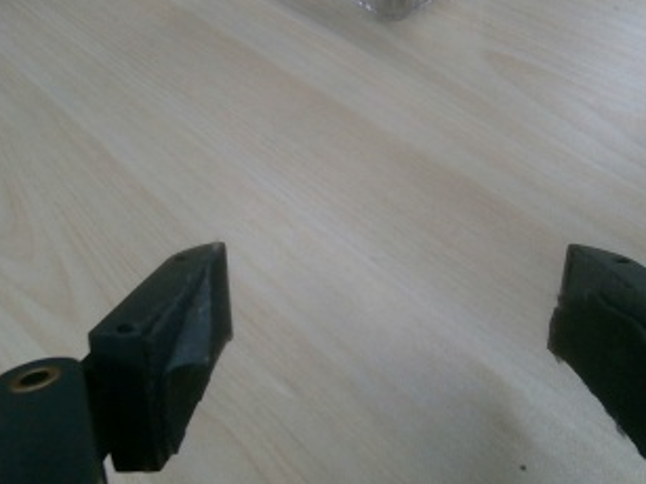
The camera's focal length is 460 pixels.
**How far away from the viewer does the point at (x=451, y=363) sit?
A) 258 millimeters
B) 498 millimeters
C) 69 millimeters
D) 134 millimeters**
D) 134 millimeters

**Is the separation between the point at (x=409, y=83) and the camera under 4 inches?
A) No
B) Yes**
A) No

